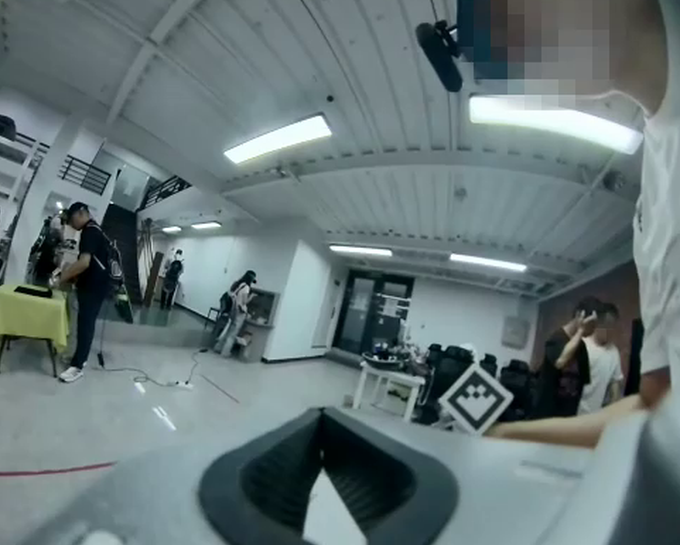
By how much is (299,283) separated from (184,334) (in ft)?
7.648

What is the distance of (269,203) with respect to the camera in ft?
12.712

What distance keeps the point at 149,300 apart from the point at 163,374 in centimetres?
312.5

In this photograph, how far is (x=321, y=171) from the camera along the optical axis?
8.344 ft

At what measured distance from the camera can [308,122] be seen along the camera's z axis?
1.571 metres

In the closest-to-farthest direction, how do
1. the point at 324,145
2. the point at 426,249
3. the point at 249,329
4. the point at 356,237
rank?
1. the point at 324,145
2. the point at 249,329
3. the point at 426,249
4. the point at 356,237

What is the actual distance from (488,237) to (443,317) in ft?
7.262

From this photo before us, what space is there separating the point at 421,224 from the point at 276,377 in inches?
135.51

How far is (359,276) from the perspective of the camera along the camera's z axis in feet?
18.120

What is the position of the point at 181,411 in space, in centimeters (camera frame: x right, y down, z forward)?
(-135.1, 116.9, 128.5)

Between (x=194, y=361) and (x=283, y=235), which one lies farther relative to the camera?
(x=283, y=235)

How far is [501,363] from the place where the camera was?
4082 millimetres

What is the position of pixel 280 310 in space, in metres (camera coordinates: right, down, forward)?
(-1.091, 0.696, 3.774)

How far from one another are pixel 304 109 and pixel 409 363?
266.0 centimetres

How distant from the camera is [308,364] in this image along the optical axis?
4387 mm

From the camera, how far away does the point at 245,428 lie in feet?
4.374

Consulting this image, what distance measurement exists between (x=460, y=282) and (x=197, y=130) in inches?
223.98

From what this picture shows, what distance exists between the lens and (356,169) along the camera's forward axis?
235.3cm

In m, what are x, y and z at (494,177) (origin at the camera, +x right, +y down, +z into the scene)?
(1.726, -1.095, 2.118)

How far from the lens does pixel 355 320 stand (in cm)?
521.1

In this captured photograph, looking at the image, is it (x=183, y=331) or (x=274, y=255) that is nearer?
(x=183, y=331)

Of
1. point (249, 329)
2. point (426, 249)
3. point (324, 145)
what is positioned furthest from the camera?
point (426, 249)

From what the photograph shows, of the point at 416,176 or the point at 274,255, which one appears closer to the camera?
the point at 416,176
